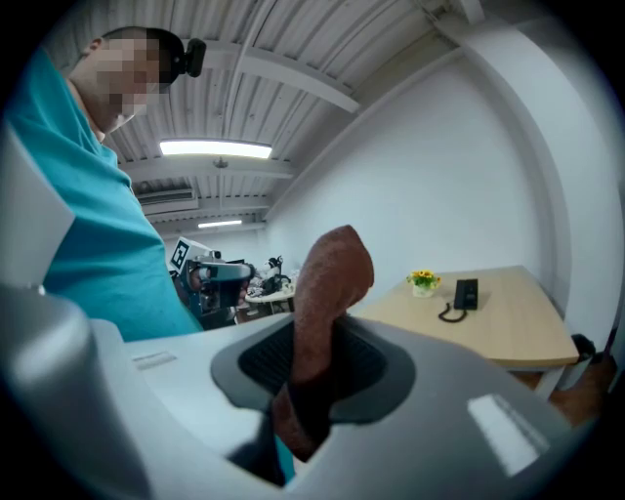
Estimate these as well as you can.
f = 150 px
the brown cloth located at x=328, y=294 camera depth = 9 centimeters
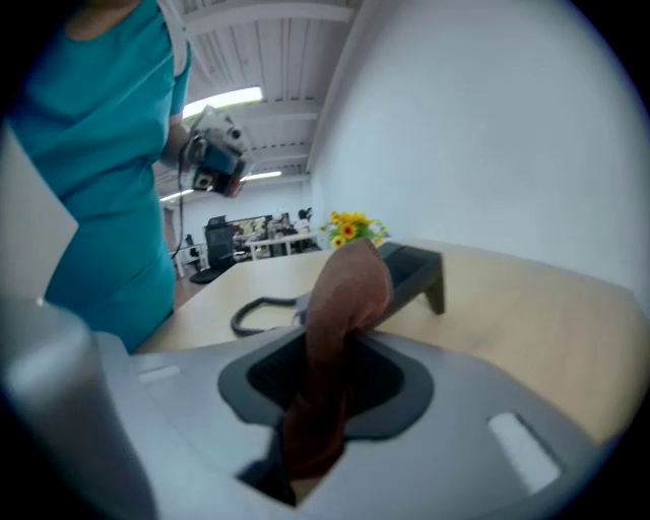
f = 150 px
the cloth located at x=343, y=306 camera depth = 9 centimeters
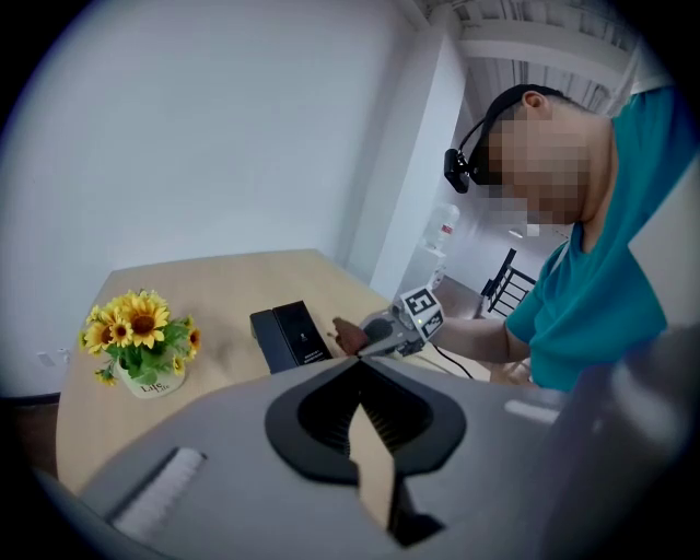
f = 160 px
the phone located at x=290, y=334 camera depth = 30 centimeters
